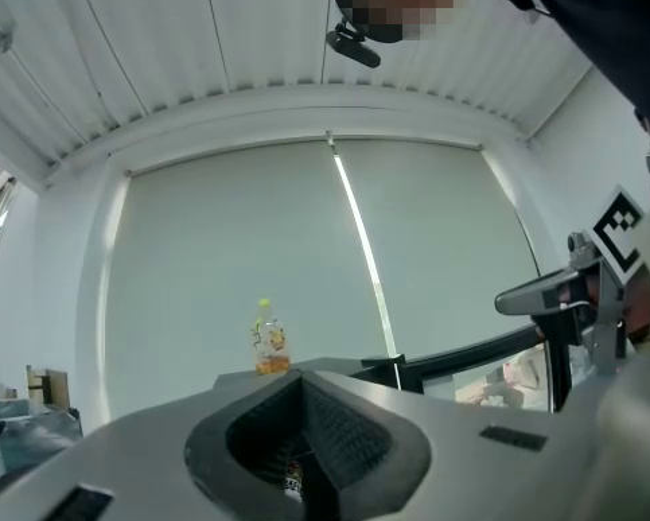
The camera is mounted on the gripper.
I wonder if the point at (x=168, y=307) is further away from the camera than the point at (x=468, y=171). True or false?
False.
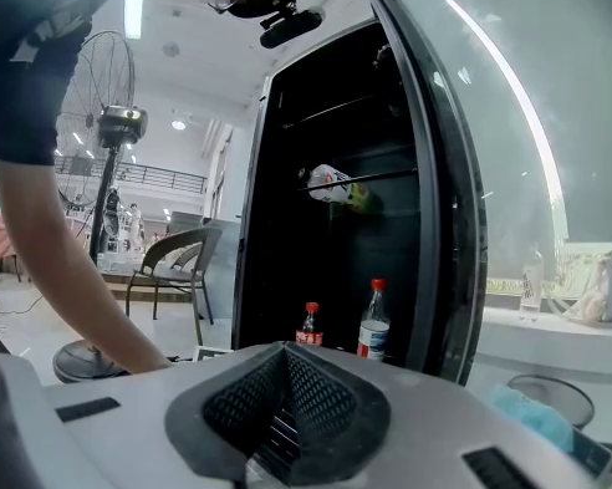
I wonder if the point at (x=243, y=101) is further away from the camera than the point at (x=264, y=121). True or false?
True.
